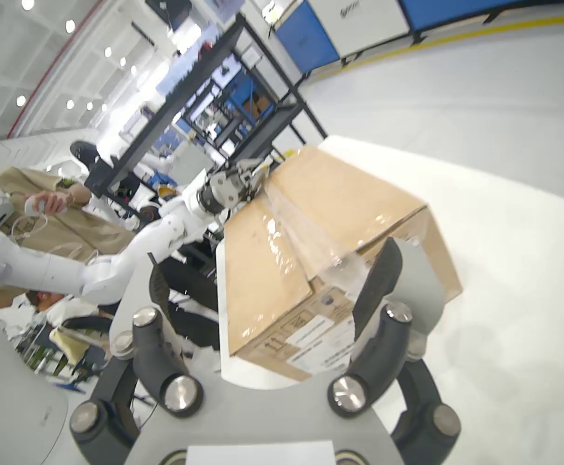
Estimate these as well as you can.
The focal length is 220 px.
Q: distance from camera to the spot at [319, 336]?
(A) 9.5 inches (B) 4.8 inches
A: A
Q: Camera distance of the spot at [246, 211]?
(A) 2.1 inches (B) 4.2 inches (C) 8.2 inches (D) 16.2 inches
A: D
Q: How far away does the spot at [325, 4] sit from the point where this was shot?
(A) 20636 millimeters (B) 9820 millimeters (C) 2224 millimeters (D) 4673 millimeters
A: C
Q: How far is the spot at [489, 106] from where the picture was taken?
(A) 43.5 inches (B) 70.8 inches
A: A
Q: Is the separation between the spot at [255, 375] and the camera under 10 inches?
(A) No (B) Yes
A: A
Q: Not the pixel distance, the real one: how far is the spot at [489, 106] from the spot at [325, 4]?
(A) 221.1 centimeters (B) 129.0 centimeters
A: A
